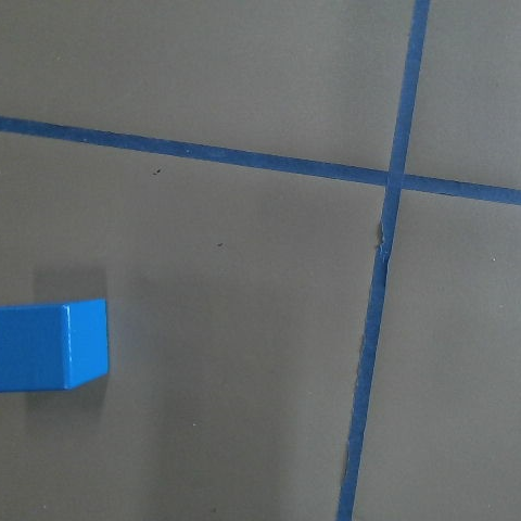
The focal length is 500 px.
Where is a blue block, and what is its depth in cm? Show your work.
Location: (46, 346)
Endpoints: (45, 304), (49, 389)
Apparent size = √((49 − 45)² + (389 − 304)²) = 85 px
Actual size ≈ 4.9 cm
Depth = focal length × actual size ÷ apparent size = 500 × 4.9 ÷ 85 = 28.8 cm
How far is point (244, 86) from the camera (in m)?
0.341
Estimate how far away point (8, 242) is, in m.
0.341
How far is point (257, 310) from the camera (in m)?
0.339
